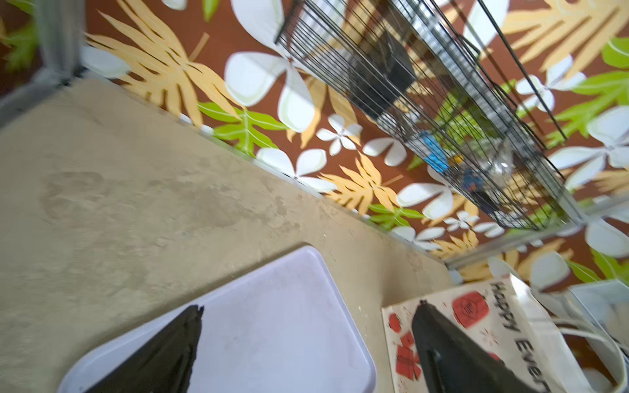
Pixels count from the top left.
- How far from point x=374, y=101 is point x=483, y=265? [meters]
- 0.843 m.
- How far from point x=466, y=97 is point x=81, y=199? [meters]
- 0.617 m.
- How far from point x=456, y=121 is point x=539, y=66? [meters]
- 0.136 m.
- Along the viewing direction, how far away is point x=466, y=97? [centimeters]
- 39.6 cm.
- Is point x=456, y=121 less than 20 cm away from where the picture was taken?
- No.
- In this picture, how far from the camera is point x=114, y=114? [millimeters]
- 373 mm.
